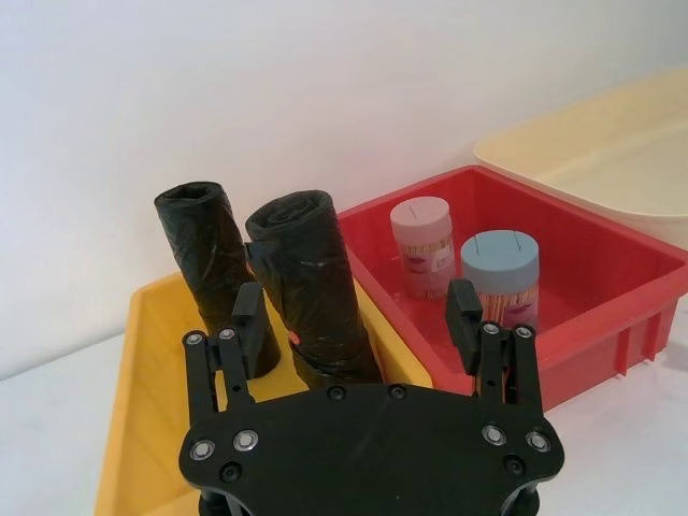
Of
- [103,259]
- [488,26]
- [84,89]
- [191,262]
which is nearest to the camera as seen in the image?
[191,262]

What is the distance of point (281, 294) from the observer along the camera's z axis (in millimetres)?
224

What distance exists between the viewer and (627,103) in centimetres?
56.8

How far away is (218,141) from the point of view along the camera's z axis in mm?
416

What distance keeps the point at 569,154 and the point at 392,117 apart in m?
0.25

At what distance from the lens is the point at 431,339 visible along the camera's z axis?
35.2cm

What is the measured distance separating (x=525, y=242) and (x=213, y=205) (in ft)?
0.69

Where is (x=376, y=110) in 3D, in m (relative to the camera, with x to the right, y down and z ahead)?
(0.038, -0.168, 0.475)

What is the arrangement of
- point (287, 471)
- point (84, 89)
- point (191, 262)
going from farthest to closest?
1. point (84, 89)
2. point (191, 262)
3. point (287, 471)

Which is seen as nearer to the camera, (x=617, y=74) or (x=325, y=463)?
(x=325, y=463)

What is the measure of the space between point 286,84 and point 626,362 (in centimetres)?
37.5

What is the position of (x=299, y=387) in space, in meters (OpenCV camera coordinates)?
(-0.036, 0.104, 0.344)

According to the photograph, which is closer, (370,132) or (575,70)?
(370,132)

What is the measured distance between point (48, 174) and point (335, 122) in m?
0.28

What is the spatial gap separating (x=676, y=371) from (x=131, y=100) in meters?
0.48

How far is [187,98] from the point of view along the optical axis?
1.284ft

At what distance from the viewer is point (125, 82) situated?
14.41 inches

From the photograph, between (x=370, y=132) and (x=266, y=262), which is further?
(x=370, y=132)

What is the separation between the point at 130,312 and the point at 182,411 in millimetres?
100

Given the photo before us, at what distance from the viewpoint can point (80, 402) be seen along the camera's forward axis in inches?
15.45

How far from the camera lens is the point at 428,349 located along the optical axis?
9.12 inches

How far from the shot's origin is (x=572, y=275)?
0.35 metres

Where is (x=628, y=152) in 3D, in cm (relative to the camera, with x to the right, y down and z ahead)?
(39.3, -14.8, 57.6)
